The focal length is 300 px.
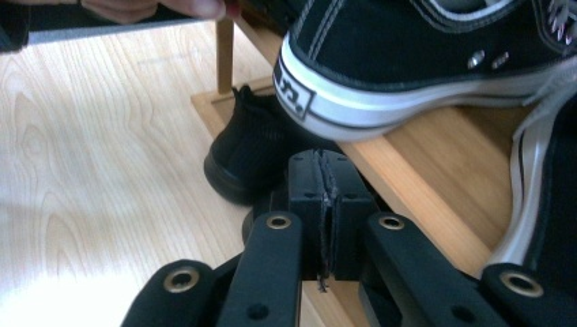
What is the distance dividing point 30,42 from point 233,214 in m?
0.383

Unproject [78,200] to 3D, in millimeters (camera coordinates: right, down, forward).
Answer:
(-212, 38, 297)

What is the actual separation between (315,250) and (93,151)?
1.112 ft

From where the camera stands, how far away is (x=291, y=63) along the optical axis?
135 mm

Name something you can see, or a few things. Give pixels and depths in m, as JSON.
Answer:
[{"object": "rack post", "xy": [225, 56], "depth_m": 0.361}]

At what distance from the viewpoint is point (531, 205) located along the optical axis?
131 mm

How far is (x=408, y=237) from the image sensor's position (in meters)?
0.066

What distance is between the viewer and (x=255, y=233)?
0.068 metres

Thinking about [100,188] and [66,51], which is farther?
[66,51]

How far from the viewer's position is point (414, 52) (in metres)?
0.126

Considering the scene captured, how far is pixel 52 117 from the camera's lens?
0.347m

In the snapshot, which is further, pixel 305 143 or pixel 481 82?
pixel 305 143

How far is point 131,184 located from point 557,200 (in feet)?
1.128

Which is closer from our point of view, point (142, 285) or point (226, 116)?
point (142, 285)

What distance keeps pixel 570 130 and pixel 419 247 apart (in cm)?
14.1

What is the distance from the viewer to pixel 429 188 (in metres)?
0.142

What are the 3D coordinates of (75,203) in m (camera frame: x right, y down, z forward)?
(-0.213, 0.041, 0.295)

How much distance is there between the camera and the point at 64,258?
10.44 inches
